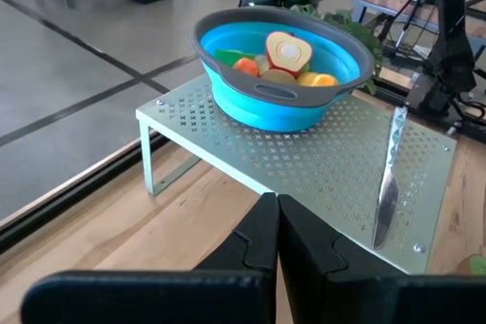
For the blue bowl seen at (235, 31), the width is 148 mm.
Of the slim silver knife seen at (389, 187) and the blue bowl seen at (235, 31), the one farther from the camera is the blue bowl.
